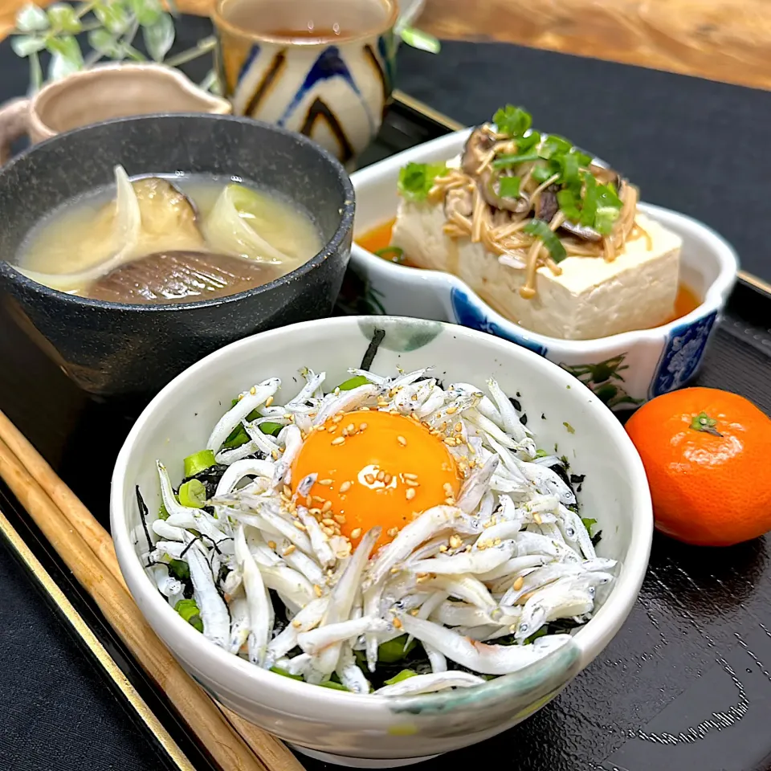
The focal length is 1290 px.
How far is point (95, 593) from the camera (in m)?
0.348
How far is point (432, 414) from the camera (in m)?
0.342
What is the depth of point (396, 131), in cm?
51.9
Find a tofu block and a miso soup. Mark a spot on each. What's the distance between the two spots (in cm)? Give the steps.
Tofu block: at (563, 294), depth ≈ 38.6 cm
Miso soup: at (169, 241), depth ≈ 40.6 cm
Difference across the image ≈ 12.3 cm
Depth difference = 40.6 - 38.6 = 2.0 cm
Straight-line distance = √(difference across the image² + depth difference²) = √(12.3² + 2.0²) = 12.5 cm
